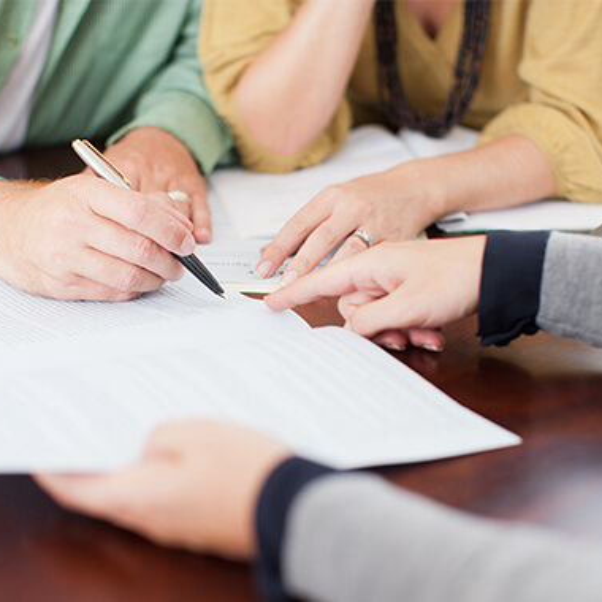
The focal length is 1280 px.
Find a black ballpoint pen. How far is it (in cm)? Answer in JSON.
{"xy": [124, 182], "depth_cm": 73.5}
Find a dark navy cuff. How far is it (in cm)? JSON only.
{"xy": [510, 285], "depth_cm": 64.0}
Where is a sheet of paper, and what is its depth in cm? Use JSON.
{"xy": [227, 385], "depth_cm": 58.7}
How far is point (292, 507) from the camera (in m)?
0.494
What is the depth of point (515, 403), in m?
0.619
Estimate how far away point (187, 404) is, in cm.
56.9
